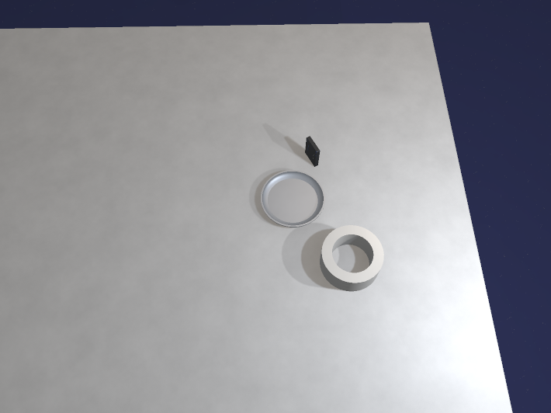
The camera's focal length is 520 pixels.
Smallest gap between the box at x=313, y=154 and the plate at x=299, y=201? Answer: About 29 mm.
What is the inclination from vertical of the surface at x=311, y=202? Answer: About 90°.
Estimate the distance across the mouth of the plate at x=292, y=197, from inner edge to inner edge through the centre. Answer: About 124 mm.
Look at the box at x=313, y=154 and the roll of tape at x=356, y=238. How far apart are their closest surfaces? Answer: About 166 mm.
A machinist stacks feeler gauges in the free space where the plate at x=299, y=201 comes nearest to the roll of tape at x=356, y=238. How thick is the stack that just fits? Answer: About 49 mm.
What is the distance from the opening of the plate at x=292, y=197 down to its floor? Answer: About 11 mm.
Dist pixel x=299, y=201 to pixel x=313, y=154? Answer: About 102 mm.
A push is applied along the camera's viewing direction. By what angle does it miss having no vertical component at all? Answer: About 63°.
